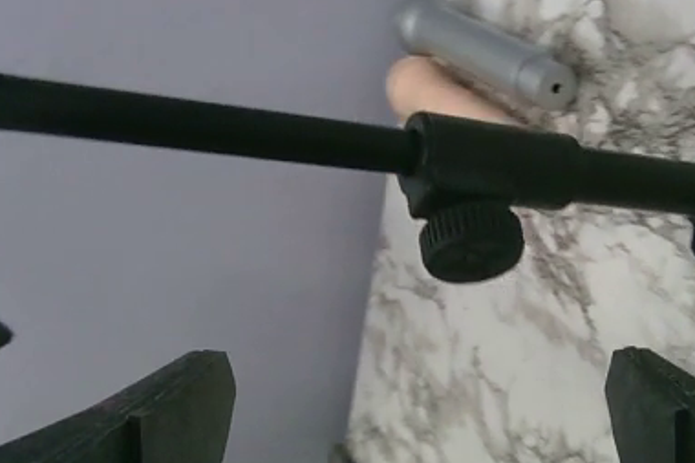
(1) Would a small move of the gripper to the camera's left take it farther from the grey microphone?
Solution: Yes
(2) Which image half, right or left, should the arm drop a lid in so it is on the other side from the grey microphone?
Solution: Left
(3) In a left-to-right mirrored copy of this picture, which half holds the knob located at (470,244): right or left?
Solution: Left
